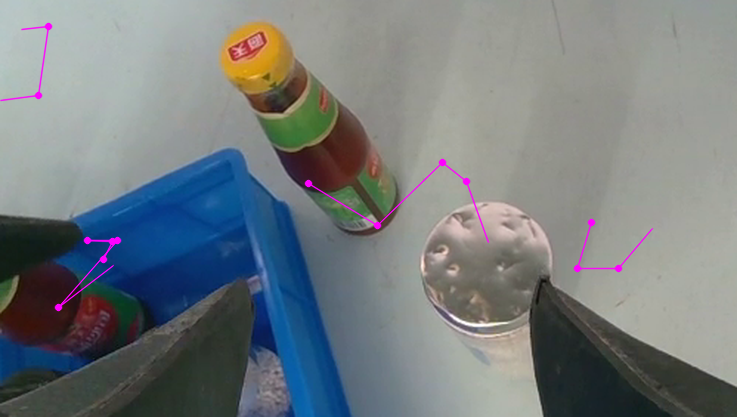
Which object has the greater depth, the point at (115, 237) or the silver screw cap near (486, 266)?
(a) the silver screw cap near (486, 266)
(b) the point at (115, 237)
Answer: (b) the point at (115, 237)
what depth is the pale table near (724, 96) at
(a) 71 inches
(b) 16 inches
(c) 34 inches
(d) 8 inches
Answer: (b) 16 inches
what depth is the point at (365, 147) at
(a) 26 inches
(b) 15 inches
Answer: (b) 15 inches
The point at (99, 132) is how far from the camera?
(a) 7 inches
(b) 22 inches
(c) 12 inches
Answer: (b) 22 inches
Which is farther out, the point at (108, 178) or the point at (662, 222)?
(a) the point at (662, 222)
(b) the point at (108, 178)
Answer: (b) the point at (108, 178)
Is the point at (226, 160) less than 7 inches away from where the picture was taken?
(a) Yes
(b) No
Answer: (b) No
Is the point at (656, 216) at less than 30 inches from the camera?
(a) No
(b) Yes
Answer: (b) Yes
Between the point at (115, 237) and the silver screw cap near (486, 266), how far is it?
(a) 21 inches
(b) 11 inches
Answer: (b) 11 inches
